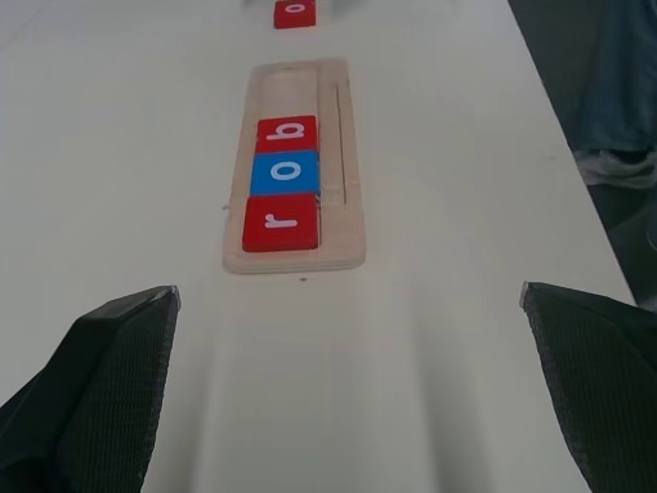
Relative to the camera, the spot at (x=541, y=242) sits at a depth of 211 mm.
The spot at (x=646, y=385) sits 68 mm from the camera.
The spot at (x=40, y=17) appears at a camera distance of 403 mm.
The 3D distance between the spot at (x=340, y=273) and the spot at (x=646, y=385) comes to 142 mm.
The distance from the spot at (x=541, y=242) to the spot at (x=412, y=339) is 72 mm.
Seen from the camera, of the spot at (x=515, y=207) and the spot at (x=175, y=453) the further one is the spot at (x=515, y=207).
